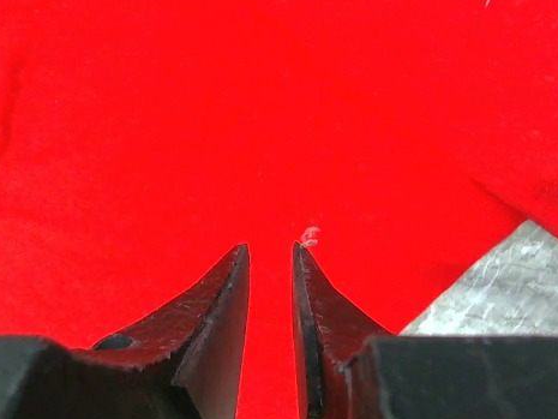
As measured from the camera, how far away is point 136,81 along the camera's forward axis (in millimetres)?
228

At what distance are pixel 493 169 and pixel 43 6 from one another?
0.226 m

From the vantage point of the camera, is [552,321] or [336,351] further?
[552,321]

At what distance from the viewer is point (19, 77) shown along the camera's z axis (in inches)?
9.37

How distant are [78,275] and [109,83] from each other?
103 millimetres

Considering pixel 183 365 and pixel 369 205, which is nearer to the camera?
pixel 183 365

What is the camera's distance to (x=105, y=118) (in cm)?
23.5

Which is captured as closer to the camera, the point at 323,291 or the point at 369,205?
the point at 323,291

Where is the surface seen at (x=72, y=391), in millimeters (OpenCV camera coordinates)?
(-18, 16, 42)

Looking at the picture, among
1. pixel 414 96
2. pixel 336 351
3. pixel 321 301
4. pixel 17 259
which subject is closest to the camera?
pixel 336 351

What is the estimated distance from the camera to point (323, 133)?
0.217 metres

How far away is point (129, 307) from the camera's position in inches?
9.91

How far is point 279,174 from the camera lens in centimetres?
22.5

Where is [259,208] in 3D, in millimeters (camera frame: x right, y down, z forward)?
(-9, -1, 229)

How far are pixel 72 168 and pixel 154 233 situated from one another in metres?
0.054

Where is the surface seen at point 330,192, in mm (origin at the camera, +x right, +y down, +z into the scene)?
(24, -8, 222)

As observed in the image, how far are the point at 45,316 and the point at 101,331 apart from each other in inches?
1.34

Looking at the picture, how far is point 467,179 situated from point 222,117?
11.6 centimetres

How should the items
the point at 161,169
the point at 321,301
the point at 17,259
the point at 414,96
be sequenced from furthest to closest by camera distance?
the point at 17,259 > the point at 161,169 > the point at 414,96 > the point at 321,301

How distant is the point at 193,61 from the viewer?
8.73 inches

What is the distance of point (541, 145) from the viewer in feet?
0.638

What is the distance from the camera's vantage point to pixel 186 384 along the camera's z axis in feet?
0.246

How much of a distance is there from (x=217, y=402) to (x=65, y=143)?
181mm
